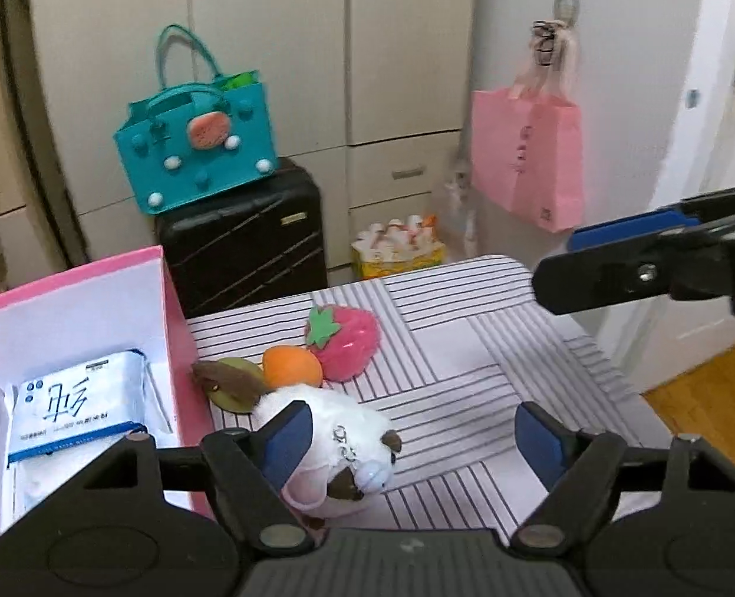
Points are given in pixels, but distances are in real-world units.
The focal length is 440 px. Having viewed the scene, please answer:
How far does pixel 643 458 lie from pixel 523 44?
993 millimetres

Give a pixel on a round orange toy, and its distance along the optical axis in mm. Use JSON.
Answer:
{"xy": [292, 367], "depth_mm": 295}

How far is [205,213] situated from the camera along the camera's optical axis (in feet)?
2.578

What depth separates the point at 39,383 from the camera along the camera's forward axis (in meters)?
0.272

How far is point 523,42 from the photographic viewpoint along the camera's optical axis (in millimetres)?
817

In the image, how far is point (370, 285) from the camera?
41.6cm

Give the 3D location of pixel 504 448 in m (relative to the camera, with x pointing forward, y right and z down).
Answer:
(0.282, 0.094, 0.104)

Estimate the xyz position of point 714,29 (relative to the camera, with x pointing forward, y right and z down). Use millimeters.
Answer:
(418, 518, -425)

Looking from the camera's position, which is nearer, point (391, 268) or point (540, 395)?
point (540, 395)

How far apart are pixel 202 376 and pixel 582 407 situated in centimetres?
27.8

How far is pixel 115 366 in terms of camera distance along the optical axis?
0.293m

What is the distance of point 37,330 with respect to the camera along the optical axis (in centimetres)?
26.7

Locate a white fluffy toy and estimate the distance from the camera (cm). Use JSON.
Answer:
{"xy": [339, 444], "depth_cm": 21.9}

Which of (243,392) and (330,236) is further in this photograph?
(330,236)

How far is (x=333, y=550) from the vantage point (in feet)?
0.180

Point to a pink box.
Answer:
[174,320]

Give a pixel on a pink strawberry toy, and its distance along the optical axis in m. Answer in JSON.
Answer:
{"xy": [348, 343], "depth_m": 0.316}

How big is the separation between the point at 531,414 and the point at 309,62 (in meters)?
0.953

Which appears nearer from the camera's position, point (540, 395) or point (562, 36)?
point (540, 395)

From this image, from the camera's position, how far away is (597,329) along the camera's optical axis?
830 millimetres

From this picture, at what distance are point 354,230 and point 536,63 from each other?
660 mm
